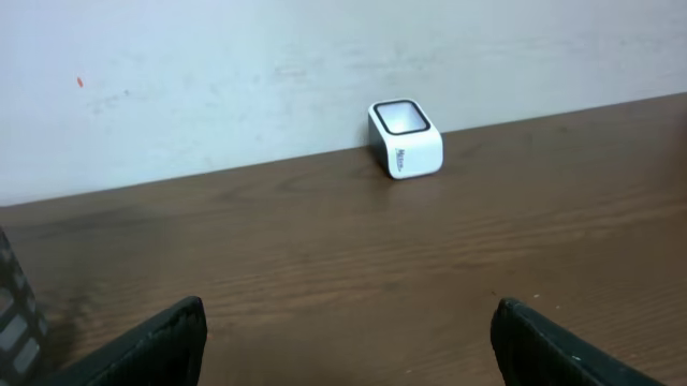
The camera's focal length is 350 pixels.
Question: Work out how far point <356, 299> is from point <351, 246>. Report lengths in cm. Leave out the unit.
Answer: 8.0

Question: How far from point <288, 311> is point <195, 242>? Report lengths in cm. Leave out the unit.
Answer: 17.0

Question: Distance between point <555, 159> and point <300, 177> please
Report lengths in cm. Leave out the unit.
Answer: 40.8

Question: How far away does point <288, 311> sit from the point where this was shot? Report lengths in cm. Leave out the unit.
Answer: 32.1

